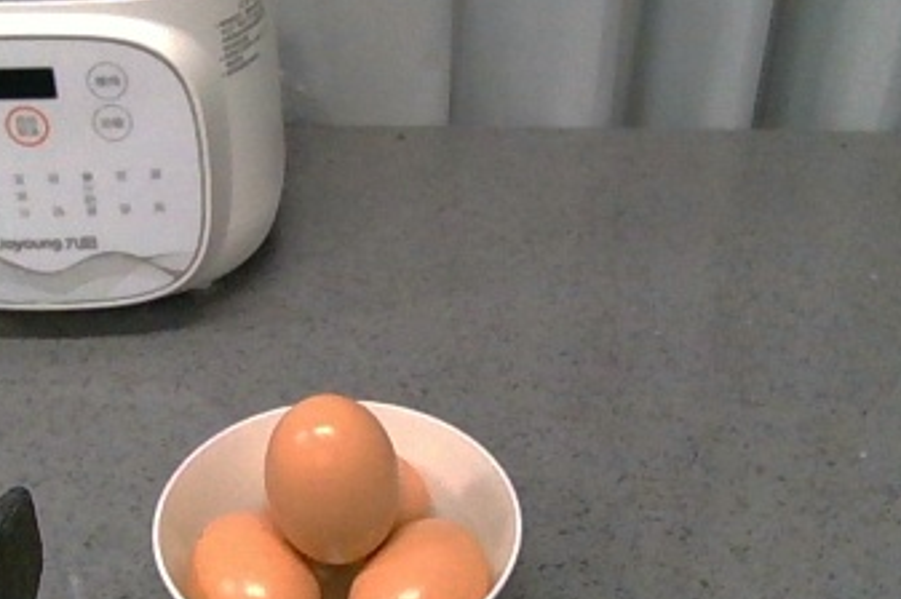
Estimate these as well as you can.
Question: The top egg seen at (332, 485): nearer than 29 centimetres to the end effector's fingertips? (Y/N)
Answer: Y

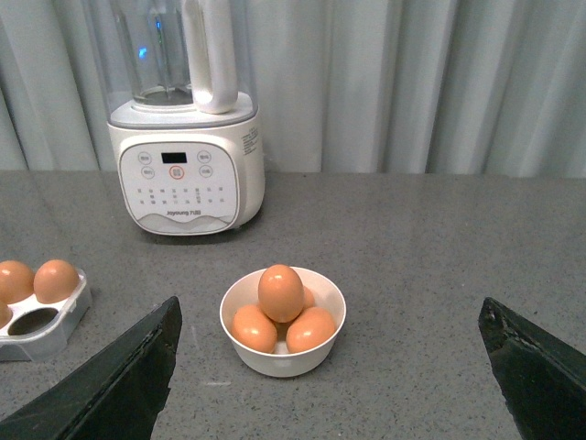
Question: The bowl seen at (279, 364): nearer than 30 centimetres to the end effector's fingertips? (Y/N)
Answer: Y

